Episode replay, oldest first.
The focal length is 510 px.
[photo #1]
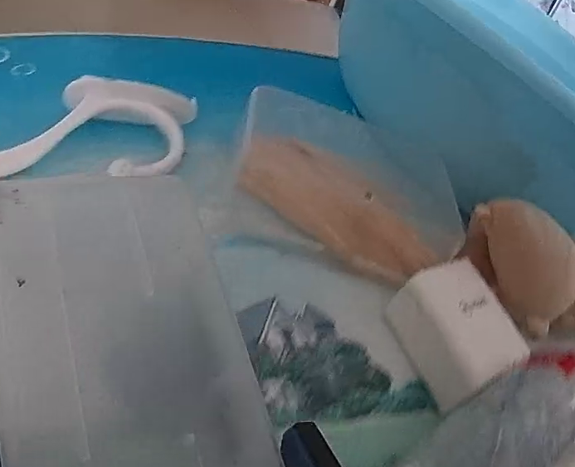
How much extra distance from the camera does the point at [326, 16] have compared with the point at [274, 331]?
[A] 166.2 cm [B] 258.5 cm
A
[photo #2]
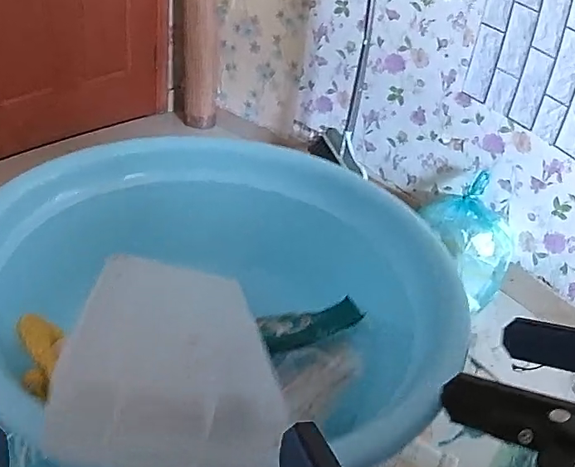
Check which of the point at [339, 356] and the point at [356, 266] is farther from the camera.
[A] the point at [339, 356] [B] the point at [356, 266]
B
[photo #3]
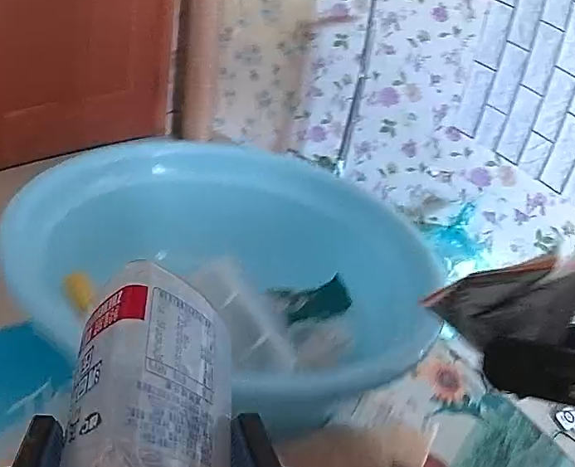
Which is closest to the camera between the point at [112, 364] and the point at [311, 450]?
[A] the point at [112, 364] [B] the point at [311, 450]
A
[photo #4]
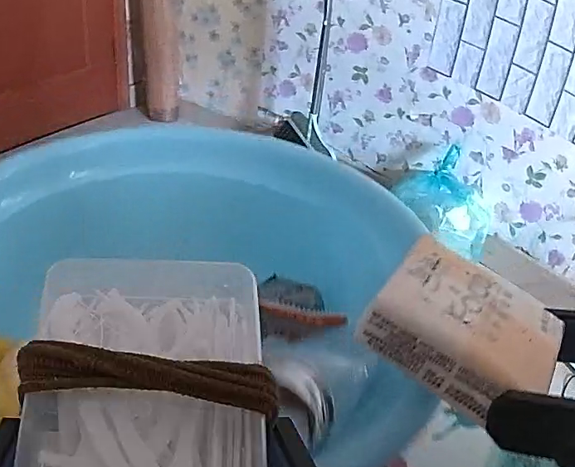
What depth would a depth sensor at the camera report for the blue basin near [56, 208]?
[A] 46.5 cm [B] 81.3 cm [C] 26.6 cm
C
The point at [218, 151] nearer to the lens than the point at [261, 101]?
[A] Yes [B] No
A
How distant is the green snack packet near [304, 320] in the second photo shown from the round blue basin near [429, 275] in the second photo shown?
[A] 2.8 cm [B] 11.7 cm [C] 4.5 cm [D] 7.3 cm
D
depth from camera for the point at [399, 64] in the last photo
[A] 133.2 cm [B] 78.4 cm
A
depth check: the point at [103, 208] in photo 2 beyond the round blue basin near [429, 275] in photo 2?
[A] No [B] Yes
B
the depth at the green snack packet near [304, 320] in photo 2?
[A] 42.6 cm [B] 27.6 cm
B
